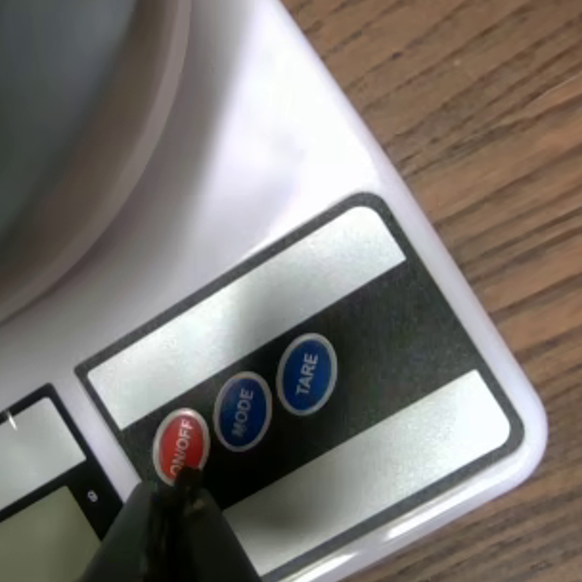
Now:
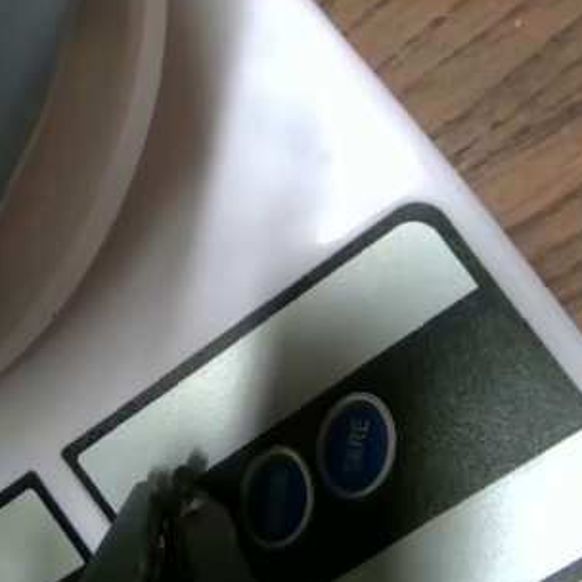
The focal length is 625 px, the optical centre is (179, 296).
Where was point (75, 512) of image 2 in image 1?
[82, 418]
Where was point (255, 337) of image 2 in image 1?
[237, 286]
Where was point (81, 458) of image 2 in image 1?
[90, 375]
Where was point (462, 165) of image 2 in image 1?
[405, 170]
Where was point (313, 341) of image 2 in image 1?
[281, 292]
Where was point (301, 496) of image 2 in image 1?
[262, 412]
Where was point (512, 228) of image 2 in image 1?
[439, 222]
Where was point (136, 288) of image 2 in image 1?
[145, 242]
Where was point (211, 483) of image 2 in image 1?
[193, 398]
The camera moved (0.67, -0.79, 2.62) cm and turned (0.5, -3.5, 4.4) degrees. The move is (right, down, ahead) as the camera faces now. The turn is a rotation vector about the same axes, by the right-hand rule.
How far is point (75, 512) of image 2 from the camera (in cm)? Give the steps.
Match in image 1: (82, 418)
Lens distortion: small
Without the rotation = (82, 418) rotated by (-0.5, 3.5, -4.4) degrees = (130, 428)
Shift in y = 428 - 512 = -84 px
Pixels from centre = 428 - 296 = 132 px
Depth = (focal length * move down - pixels from centre * move ahead) / shift = (625 * (-0.79) - 132 * 2.62) / (-84) = (-493.75 - 345.84) / (-84) = -839.59 / (-84) = 10.0 cm
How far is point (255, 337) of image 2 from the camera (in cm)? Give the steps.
Match in image 1: (237, 286)
Lens distortion: small
Without the rotation = (237, 286) rotated by (-0.5, 3.5, -4.4) degrees = (275, 285)
Shift in y = 285 - 337 = -52 px
Pixels from centre = 285 - 296 = -11 px
Depth = (focal length * move down - pixels from centre * move ahead) / shift = (625 * (-0.79) - (-11) * 2.62) / (-52) = (-493.75 - (-28.82)) / (-52) = -464.93 / (-52) = 8.9 cm
